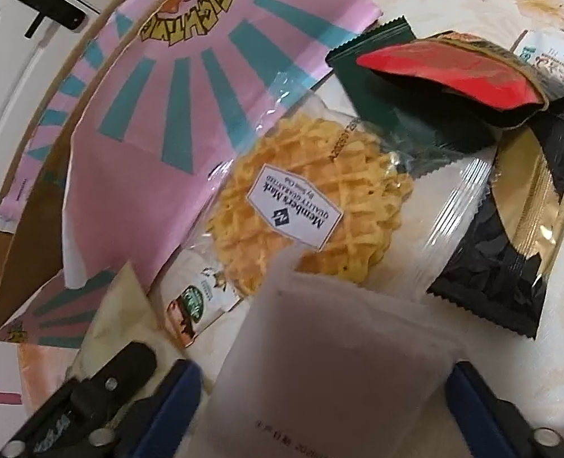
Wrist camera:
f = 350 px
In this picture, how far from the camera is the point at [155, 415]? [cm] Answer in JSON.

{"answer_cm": 7.6}

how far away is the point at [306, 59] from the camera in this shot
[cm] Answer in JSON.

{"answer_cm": 17.8}

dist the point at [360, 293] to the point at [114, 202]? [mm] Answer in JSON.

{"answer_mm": 131}

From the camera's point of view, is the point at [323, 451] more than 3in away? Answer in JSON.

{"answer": true}

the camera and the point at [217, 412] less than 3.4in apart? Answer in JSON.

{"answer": false}

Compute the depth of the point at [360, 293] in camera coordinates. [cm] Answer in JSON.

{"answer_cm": 10.3}

